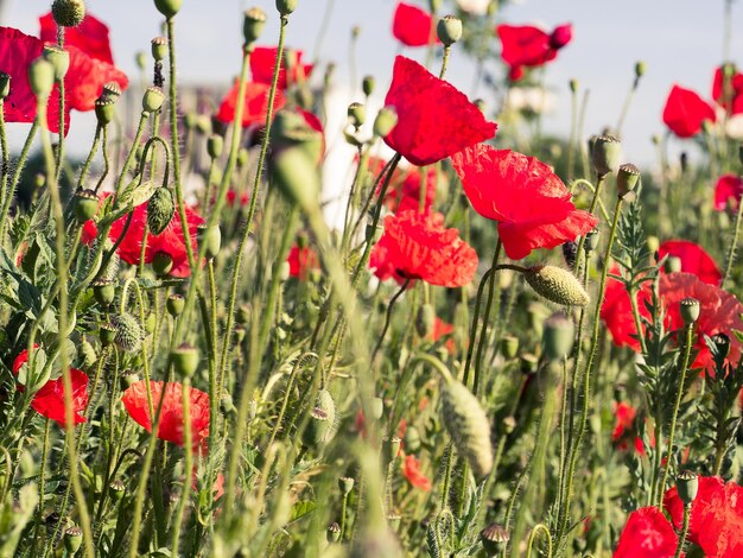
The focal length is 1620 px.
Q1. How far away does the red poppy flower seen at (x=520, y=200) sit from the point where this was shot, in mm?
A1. 642 millimetres

